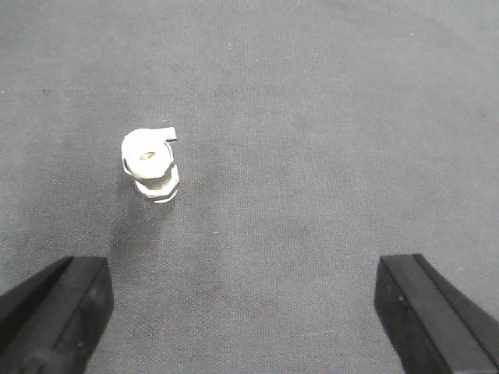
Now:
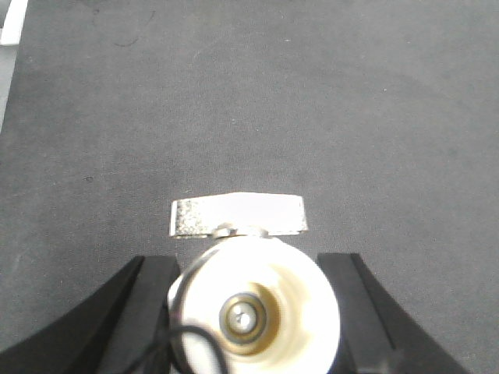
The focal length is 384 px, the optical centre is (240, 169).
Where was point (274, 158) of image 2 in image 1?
[274, 96]
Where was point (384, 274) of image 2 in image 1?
[387, 242]
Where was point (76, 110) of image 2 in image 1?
[40, 8]
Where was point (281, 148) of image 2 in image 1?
[283, 85]
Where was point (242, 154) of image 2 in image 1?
[235, 86]
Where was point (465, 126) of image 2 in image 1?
[497, 87]
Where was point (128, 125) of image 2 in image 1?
[101, 34]
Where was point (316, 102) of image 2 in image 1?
[330, 37]
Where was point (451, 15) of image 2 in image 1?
out of view
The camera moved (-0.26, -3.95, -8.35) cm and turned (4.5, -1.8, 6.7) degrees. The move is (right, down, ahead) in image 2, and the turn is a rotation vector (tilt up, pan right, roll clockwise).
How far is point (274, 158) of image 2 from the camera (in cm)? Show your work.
In image 1: (274, 96)
Lens distortion: small
Without the rotation = (274, 96) rotated by (-4.5, 1.8, -6.7) degrees = (279, 123)
Shift in y = 123 - 158 = -35 px
Pixels from centre = 123 - 169 = -46 px
Depth = (focal length * move down - pixels from centre * move ahead) / shift = (384 * (-3.95) - (-46) * (-8.35)) / (-35) = (-1516.8 - 384.1) / (-35) = -1900.9 / (-35) = 54.3 cm
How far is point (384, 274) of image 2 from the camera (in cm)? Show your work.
In image 1: (387, 242)
Lens distortion: small
Without the rotation = (387, 242) rotated by (-4.5, 1.8, -6.7) degrees = (413, 256)
Shift in x = 413 - 384 = 29 px
Pixels from centre = 413 - 240 = 173 px
Depth = (focal length * move right - pixels from centre * move ahead) / shift = (384 * (-0.26) - 173 * (-8.35)) / 29 = (-99.84 - (-1444.55)) / 29 = 1344.71 / 29 = 46.4 cm
